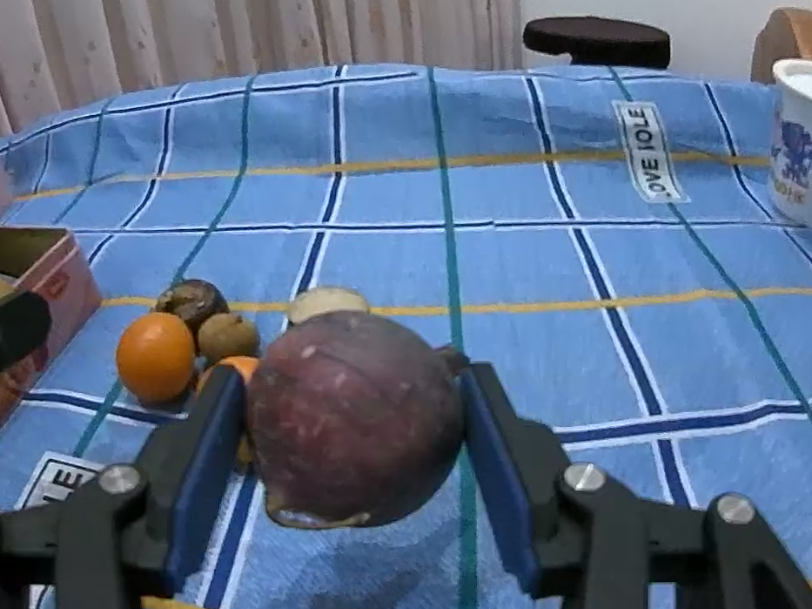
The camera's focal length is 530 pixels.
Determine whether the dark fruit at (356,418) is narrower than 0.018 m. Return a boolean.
false
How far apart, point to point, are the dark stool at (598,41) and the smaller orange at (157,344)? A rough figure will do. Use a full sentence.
The direct distance between the dark stool at (598,41) and the smaller orange at (157,344) works out to 1.98 m.
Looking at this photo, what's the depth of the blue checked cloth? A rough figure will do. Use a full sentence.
The blue checked cloth sits 0.20 m from the camera.
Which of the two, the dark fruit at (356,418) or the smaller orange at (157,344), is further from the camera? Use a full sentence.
Measured from the camera, the farther of the dark fruit at (356,418) and the smaller orange at (157,344) is the smaller orange.
